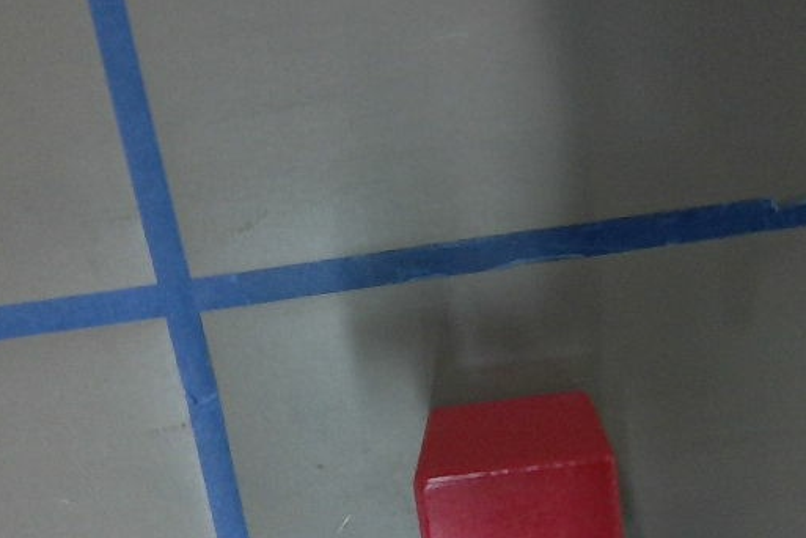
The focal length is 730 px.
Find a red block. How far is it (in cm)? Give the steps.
Pixel: (525, 526)
Opposite edges: (419, 531), (620, 509)
Size in pixels = sqrt((620 - 419)^2 + (531 - 509)^2) = 202 px
True size ≈ 5.0 cm
Distance = focal length * true size / size in pixels = 730 * 5.0 / 202 = 18.1 cm
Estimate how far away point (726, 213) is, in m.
0.208
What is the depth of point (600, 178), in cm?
20.6
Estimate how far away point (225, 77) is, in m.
0.199
